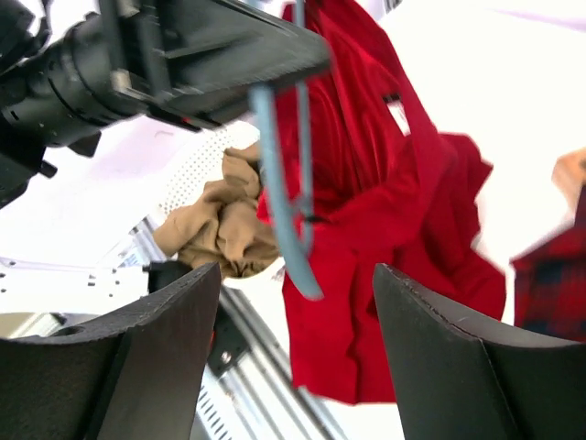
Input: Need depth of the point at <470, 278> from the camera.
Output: 46.7 cm.
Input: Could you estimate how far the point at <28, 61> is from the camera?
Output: 20.7 cm.
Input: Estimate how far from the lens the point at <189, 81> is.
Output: 18.7 cm.
